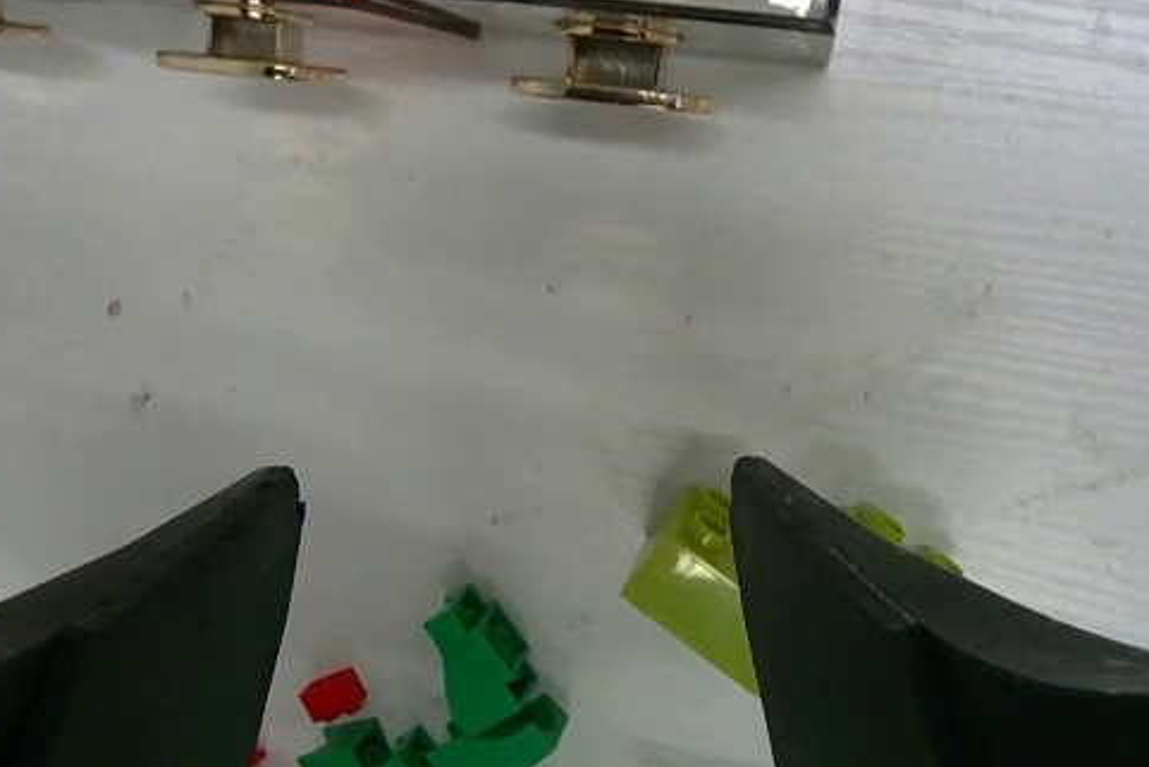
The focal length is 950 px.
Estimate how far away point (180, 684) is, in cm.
10.1
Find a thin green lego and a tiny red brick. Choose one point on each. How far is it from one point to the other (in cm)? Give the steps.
Thin green lego: pixel (342, 765), depth ~ 25.8 cm
Tiny red brick: pixel (338, 694), depth ~ 26.7 cm
Gap in the image plane ~ 1.7 cm
Depth gap = 26.7 - 25.8 = 0.9 cm
Distance = sqrt(gap in the image plane**2 + depth gap**2) = sqrt(1.7**2 + 0.9**2) = 1.9 cm
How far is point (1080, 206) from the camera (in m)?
0.19
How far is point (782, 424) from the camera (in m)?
0.22
